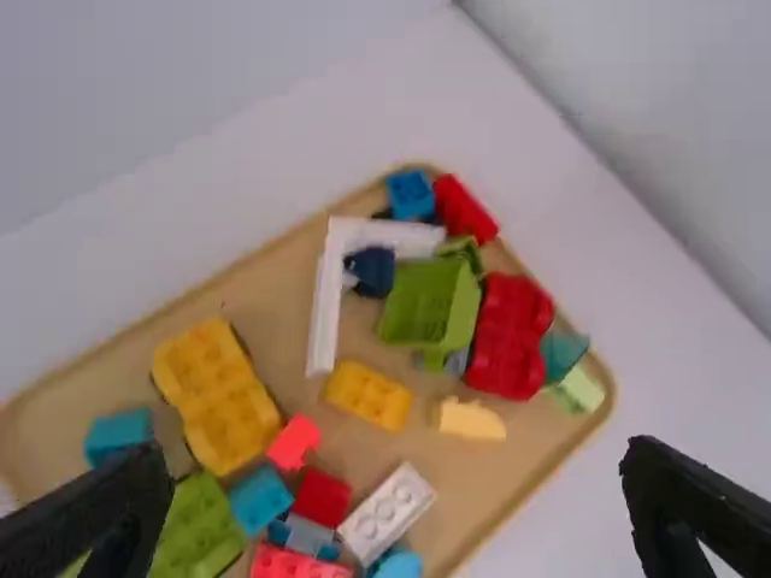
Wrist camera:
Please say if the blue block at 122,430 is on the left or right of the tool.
left
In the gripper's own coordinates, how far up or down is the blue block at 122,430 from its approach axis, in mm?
135 down
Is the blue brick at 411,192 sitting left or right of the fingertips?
right
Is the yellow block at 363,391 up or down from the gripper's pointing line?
down
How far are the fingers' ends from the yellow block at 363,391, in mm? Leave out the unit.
238
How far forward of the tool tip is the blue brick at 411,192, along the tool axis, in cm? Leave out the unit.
30.5
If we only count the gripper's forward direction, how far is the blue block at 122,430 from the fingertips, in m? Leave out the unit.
0.157
